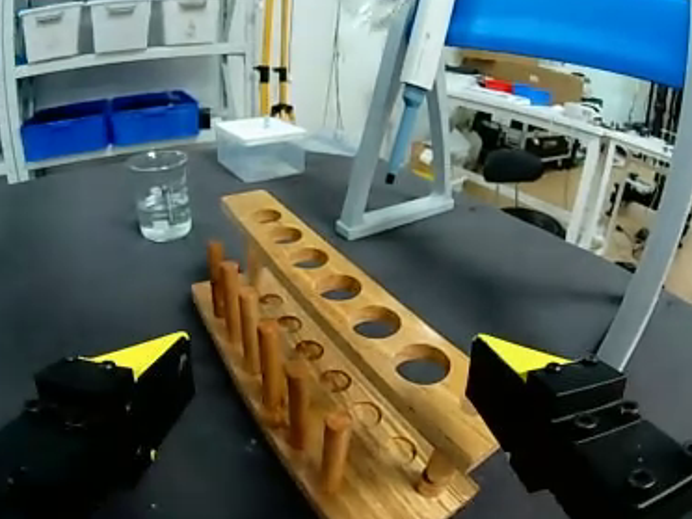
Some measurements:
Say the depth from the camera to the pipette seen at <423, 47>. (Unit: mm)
Relative to the camera, the pipette seen at <423, 47> sits at a depth of 285 mm.
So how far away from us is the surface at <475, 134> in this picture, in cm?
Looking through the camera, the surface at <475, 134> is about 301.6 cm away.
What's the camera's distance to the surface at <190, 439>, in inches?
The camera is separated from the surface at <190, 439> by 7.7 in.
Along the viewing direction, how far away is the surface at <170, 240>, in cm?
From where the picture was taken, the surface at <170, 240> is about 38.4 cm away.
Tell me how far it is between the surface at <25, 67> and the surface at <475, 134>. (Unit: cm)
In the real scene, the surface at <25, 67> and the surface at <475, 134> are separated by 312.1 cm, point to point.
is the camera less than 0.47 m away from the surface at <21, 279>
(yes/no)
Yes.
